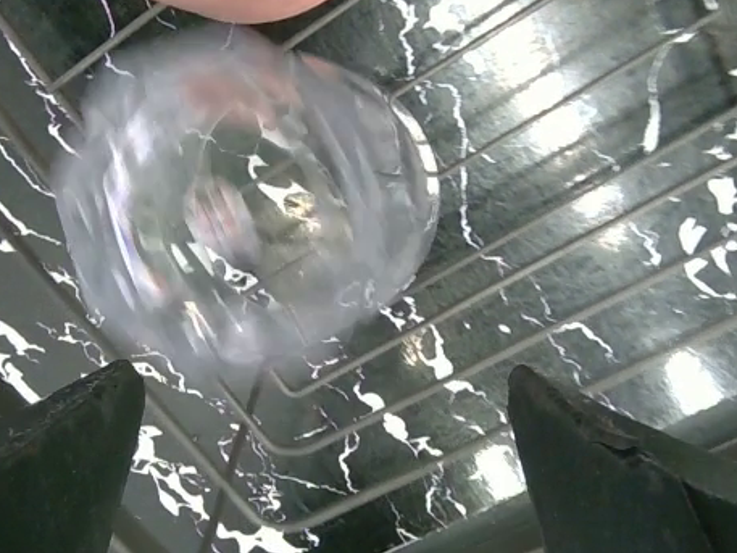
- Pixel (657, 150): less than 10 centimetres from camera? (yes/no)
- no
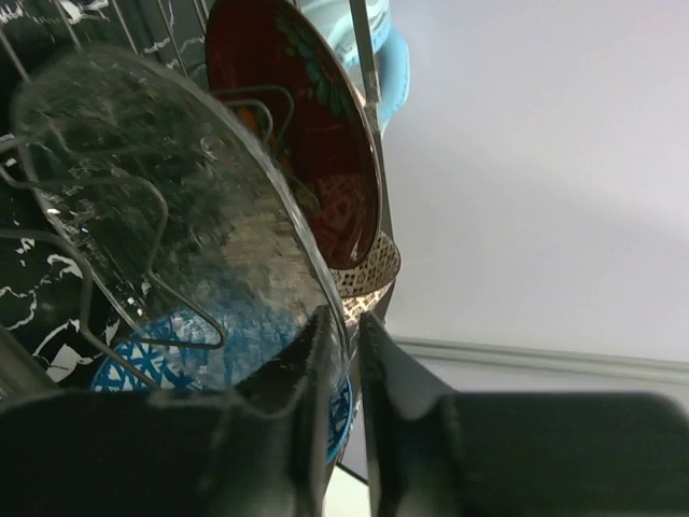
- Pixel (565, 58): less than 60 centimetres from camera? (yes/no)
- yes
